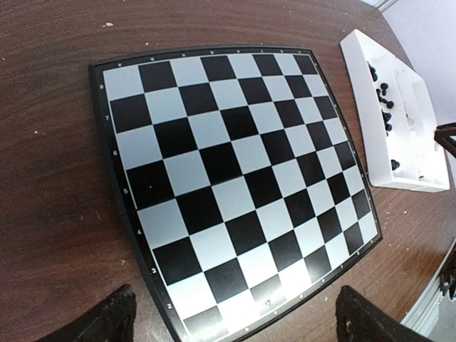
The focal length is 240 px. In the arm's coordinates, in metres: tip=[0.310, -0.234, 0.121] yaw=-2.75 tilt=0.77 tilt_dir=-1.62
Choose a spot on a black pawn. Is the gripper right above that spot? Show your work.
Black pawn: at (396, 164)
Spot straight below the gripper: (190, 272)
Error right in the picture ~ 0.307 m
Error up in the picture ~ 0.132 m
Picture right, in the arm's axes = (cos(yaw), sin(yaw)) = (cos(-2.75), sin(-2.75)) = (-0.924, -0.382)
Picture up, in the arm's axes = (-sin(yaw), cos(yaw)) = (0.382, -0.924)
Move = error right * picture right + error up * picture up = 0.307 * (-0.924, -0.382) + 0.132 * (0.382, -0.924) = (-0.233, -0.239) m
New position = tip + move = (0.310, -0.234) + (-0.233, -0.239) = (0.077, -0.473) m
Length of the move = sqrt((-0.233)**2 + (-0.239)**2) = 0.334 m
Lined up (within 0.02 m)? 0.334 >= 0.02, so no
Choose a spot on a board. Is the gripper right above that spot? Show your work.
Board: at (235, 169)
Spot straight below the gripper: (190, 272)
Error right in the picture ~ 0.037 m
Error up in the picture ~ 0.089 m
Picture right, in the arm's axes = (cos(yaw), sin(yaw)) = (cos(-2.75), sin(-2.75)) = (-0.924, -0.382)
Picture up, in the arm's axes = (-sin(yaw), cos(yaw)) = (0.382, -0.924)
Move = error right * picture right + error up * picture up = 0.037 * (-0.924, -0.382) + 0.089 * (0.382, -0.924) = (0.000, -0.096) m
New position = tip + move = (0.310, -0.234) + (0.000, -0.096) = (0.310, -0.330) m
Length of the move = sqrt(0.000**2 + (-0.096)**2) = 0.096 m
Lined up (within 0.02 m)? 0.096 >= 0.02, so no
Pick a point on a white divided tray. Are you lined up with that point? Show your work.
White divided tray: at (409, 144)
Spot straight below the gripper: (190, 272)
Error right in the picture ~ 0.350 m
Error up in the picture ~ 0.171 m
Picture right, in the arm's axes = (cos(yaw), sin(yaw)) = (cos(-2.75), sin(-2.75)) = (-0.924, -0.382)
Picture up, in the arm's axes = (-sin(yaw), cos(yaw)) = (0.382, -0.924)
Move = error right * picture right + error up * picture up = 0.350 * (-0.924, -0.382) + 0.171 * (0.382, -0.924) = (-0.258, -0.292) m
New position = tip + move = (0.310, -0.234) + (-0.258, -0.292) = (0.052, -0.526) m
Length of the move = sqrt((-0.258)**2 + (-0.292)**2) = 0.390 m
Lined up (within 0.02 m)? 0.390 >= 0.02, so no
